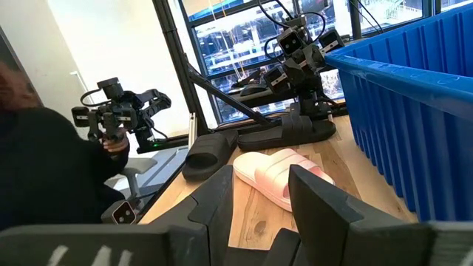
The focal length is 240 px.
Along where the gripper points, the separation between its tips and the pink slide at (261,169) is 292 millimetres.
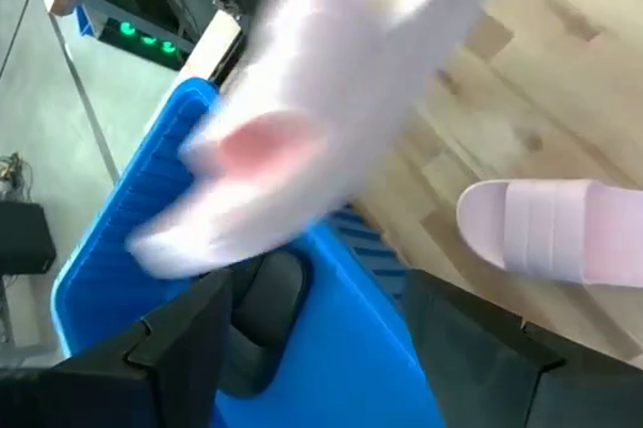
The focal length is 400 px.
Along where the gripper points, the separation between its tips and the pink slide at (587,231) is 231 millimetres.
